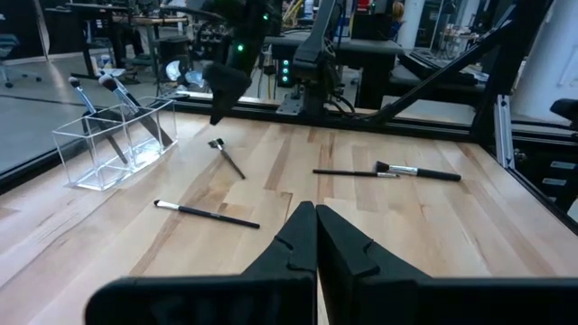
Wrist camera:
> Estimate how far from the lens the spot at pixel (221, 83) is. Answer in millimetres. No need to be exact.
420
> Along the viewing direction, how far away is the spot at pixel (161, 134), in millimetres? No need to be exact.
490
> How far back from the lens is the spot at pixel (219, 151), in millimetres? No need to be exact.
515
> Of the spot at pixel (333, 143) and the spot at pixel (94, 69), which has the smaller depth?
spot at pixel (333, 143)
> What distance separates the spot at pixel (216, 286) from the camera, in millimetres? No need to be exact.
36
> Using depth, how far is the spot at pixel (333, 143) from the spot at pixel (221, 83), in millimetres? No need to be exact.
251
